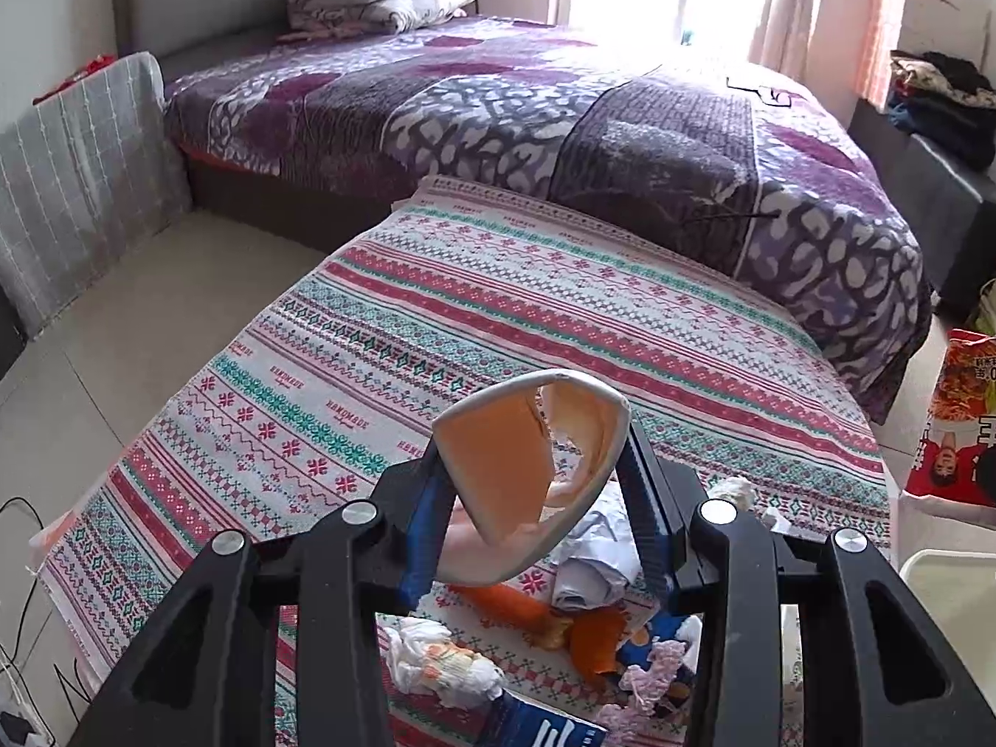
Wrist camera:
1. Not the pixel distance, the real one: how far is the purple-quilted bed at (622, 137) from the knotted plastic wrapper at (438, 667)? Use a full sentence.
The direct distance between the purple-quilted bed and the knotted plastic wrapper works out to 59.5 centimeters.
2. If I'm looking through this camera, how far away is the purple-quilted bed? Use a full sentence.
The depth of the purple-quilted bed is 56.9 centimeters.
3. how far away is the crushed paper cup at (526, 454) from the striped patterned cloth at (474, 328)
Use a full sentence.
The estimated distance from the crushed paper cup to the striped patterned cloth is 30.7 centimeters.
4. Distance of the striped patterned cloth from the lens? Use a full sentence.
The distance from the camera to the striped patterned cloth is 40.3 centimeters.
